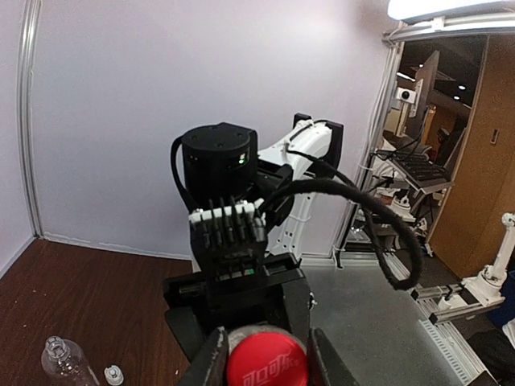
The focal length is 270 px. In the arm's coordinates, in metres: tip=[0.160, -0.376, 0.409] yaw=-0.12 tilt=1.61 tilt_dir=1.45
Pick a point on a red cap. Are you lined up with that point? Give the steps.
Red cap: pixel (269, 358)
Spot straight below the gripper: below the picture
Offset right in the picture ≈ -0.002 m
Offset up in the picture ≈ -0.016 m, after correcting for the viewing angle (in raw pixels, the point is above the landing spot)
Picture right, in the arm's axes = (cos(yaw), sin(yaw)) = (cos(-0.12), sin(-0.12)) = (0.993, -0.120)
Picture up, in the arm's axes = (-sin(yaw), cos(yaw)) = (0.120, 0.993)
Move = offset right × picture right + offset up × picture up = -0.002 × (0.993, -0.120) + (-0.016) × (0.120, 0.993) = (-0.004, -0.016) m
Goal = tip + move = (0.160, -0.376) + (-0.004, -0.016) = (0.156, -0.392) m
Distance to move = √((-0.004)² + (-0.016)²) = 0.016 m
Lined up (within 0.02 m)? 0.016 < 0.02, so yes
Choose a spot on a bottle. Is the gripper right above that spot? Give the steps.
Bottle: pixel (63, 359)
Spot straight below the gripper: below the picture
Offset right in the picture ≈ -0.232 m
Offset up in the picture ≈ 0.081 m
Picture right, in the arm's axes = (cos(yaw), sin(yaw)) = (cos(-0.12), sin(-0.12)) = (0.993, -0.120)
Picture up, in the arm's axes = (-sin(yaw), cos(yaw)) = (0.120, 0.993)
Move = offset right × picture right + offset up × picture up = -0.232 × (0.993, -0.120) + 0.081 × (0.120, 0.993) = (-0.221, 0.108) m
Goal = tip + move = (0.160, -0.376) + (-0.221, 0.108) = (-0.061, -0.268) m
Distance to move = √((-0.221)² + 0.108²) = 0.246 m
Lined up (within 0.02 m)? 0.246 ≥ 0.02, so no
